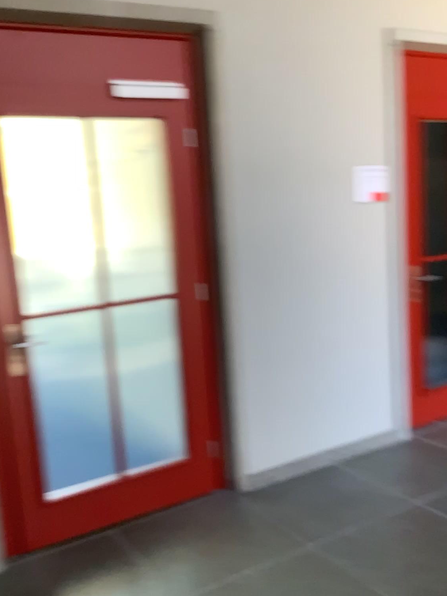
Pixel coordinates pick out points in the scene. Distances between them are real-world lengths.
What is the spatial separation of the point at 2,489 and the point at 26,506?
155 millimetres

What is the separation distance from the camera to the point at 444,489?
3.36 metres

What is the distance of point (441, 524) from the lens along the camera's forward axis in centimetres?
301

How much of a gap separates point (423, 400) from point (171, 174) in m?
2.29

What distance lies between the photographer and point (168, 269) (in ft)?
10.6

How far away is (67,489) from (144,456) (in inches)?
16.3

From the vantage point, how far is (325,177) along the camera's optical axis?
3594 millimetres

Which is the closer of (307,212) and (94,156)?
(94,156)

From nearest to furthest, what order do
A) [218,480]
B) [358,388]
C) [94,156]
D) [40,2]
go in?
[40,2] < [94,156] < [218,480] < [358,388]

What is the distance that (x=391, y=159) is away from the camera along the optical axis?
3.82m

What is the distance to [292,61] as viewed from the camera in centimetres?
341

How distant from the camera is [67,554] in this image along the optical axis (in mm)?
2913

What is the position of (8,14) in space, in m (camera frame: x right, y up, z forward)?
(-0.90, 1.18, 2.66)

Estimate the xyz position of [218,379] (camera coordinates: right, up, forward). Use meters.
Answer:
(-0.02, -0.43, 3.42)

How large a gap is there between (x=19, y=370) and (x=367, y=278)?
2.06 m

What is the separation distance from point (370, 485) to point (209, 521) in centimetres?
90

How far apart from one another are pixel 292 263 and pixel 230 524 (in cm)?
140

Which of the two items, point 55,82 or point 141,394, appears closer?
point 55,82

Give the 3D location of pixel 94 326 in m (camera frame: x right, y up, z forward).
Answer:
(-0.62, -0.13, 3.04)

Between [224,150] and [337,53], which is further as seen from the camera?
[337,53]

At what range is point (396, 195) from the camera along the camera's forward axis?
3.88 m

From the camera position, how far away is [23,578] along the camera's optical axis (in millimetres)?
2746

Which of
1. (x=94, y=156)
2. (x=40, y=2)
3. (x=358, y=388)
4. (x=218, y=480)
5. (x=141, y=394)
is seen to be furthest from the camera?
(x=358, y=388)
